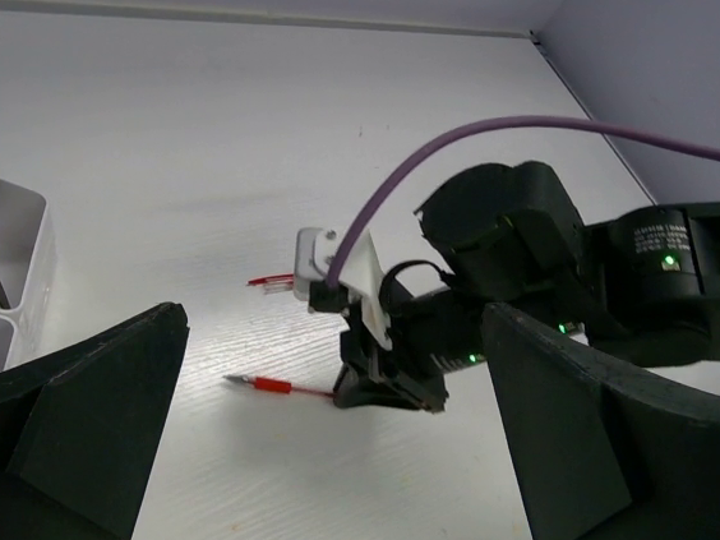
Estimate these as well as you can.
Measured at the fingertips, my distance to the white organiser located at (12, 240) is 31 centimetres.
